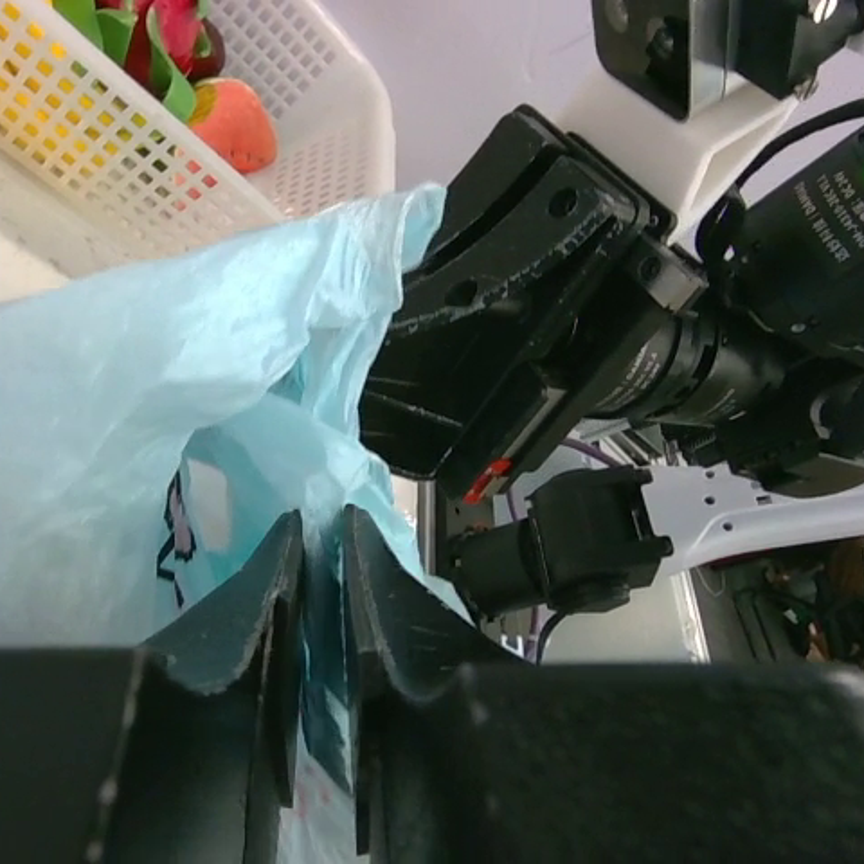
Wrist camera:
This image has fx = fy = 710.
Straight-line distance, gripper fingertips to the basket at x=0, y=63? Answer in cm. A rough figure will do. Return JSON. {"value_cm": 28}
